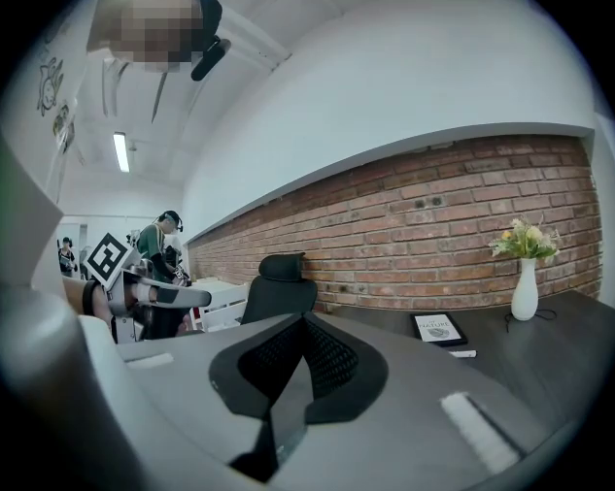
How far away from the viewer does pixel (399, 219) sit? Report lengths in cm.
About 56.0 cm.
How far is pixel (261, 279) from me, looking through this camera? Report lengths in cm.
About 90.4 cm.
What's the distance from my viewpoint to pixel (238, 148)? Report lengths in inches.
About 44.1 in.
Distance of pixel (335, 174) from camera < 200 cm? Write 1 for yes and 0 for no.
1
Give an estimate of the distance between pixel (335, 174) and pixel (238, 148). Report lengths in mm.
About 1007 mm.
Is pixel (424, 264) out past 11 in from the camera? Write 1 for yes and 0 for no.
1
